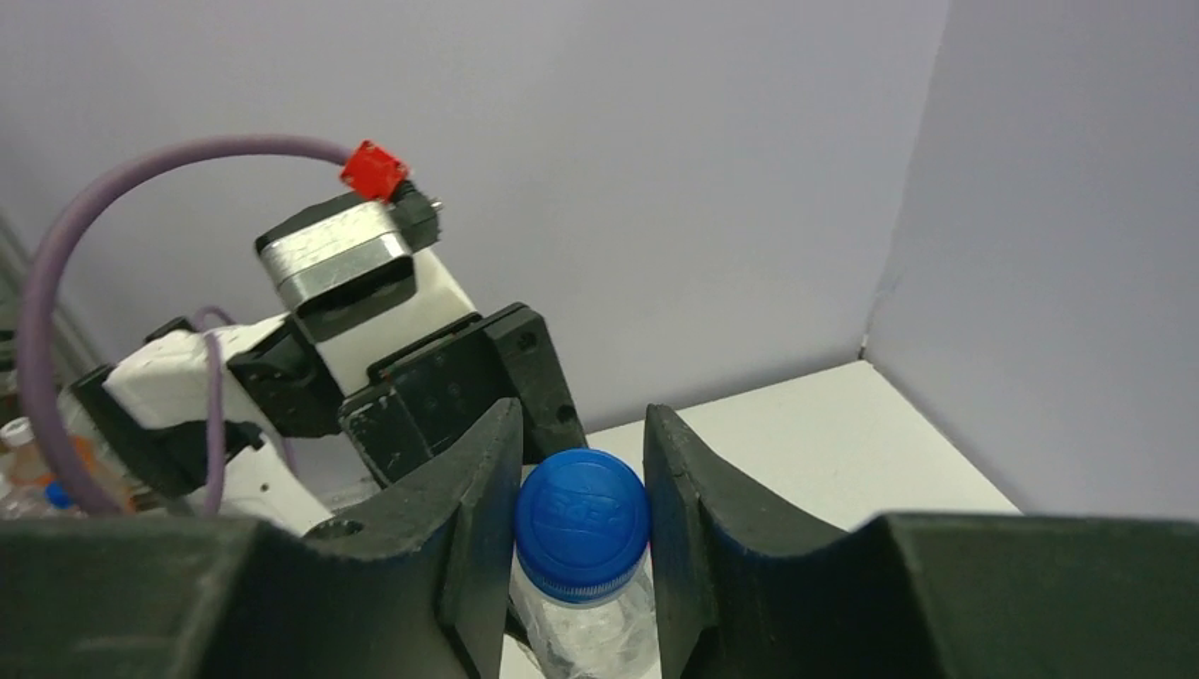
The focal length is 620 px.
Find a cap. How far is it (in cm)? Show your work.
Location: (580, 501)
Endpoints: (582, 449), (582, 601)
Apparent span = 601 − 449 = 152 px
Physical span ≈ 3.0 cm
Distance from the camera = focal length × physical span / apparent span = 620 × 3.0 / 152 = 12.2 cm
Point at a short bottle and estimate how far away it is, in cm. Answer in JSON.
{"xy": [580, 590], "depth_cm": 12.2}
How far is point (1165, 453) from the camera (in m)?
0.614
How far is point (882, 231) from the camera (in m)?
0.904
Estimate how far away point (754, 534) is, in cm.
7.2
